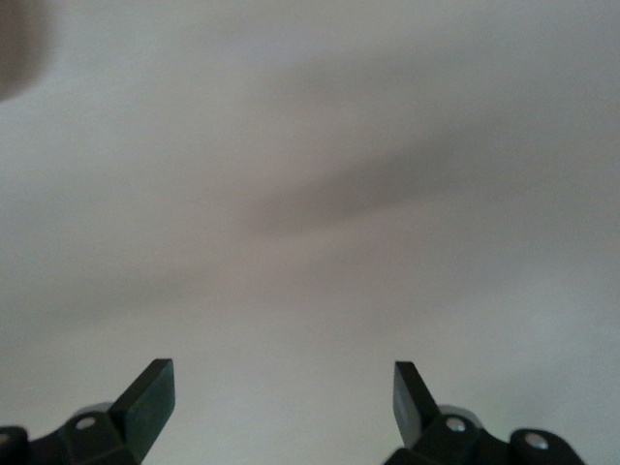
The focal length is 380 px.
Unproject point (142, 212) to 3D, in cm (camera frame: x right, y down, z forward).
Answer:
(-14.3, -1.8, 31.5)

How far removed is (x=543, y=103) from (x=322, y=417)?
1.330 feet

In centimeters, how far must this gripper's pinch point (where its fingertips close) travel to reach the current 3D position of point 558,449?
10.1

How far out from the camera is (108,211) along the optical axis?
1.021 feet

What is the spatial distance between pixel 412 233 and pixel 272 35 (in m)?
0.210

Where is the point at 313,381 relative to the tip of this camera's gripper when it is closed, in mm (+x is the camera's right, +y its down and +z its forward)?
(12, 107, 260)

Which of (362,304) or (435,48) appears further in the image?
(362,304)

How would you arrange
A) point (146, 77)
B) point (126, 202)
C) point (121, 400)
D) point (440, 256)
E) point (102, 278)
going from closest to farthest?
1. point (121, 400)
2. point (146, 77)
3. point (126, 202)
4. point (102, 278)
5. point (440, 256)

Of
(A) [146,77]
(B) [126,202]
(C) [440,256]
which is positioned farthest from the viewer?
(C) [440,256]

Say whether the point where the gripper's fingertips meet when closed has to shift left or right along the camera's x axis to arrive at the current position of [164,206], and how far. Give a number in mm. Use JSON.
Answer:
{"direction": "left", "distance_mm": 114}

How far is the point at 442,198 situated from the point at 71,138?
0.314 meters

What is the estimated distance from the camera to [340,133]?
0.309 m

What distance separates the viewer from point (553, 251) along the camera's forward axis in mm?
392

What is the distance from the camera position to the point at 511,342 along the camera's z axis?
441mm

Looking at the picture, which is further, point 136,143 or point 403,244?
point 403,244

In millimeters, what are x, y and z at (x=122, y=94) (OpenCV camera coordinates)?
(-141, -103, 275)

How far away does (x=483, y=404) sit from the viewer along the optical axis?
0.483 metres

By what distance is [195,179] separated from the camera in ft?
1.015

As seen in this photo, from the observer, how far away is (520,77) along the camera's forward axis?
1.016 feet

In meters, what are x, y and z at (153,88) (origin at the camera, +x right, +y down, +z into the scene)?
(-0.118, -0.108, 0.277)

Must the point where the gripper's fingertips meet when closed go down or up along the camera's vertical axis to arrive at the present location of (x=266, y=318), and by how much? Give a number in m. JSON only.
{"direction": "down", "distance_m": 0.025}

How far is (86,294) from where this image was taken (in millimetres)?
339

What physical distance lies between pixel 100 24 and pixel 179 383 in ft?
1.101

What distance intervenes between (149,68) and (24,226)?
0.169 meters

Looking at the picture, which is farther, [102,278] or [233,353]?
[233,353]

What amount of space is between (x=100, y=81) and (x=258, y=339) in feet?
0.879

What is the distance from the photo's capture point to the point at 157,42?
264 mm
